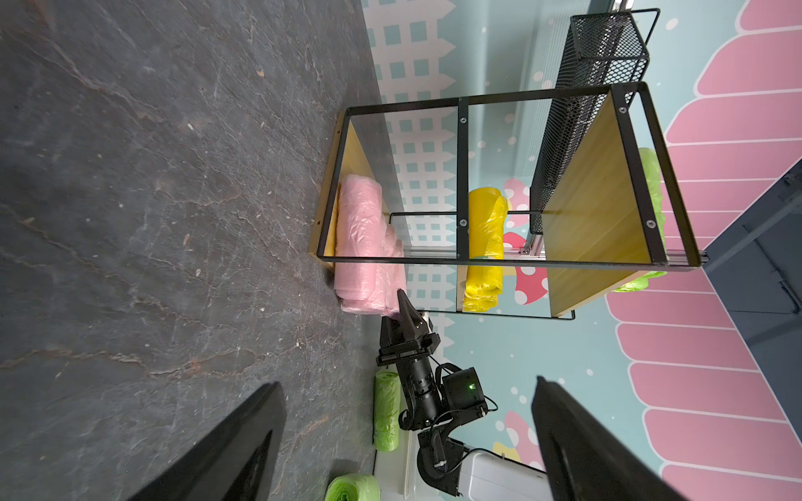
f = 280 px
To get to the yellow trash-bag roll @ (486, 199) in this view, which way must the pale pink roll @ (360, 220) slide, left or right?
=> Right
Is advancing the gripper 100 mm too little to take its fingertips up to the pale pink roll @ (360, 220)?
=> Yes
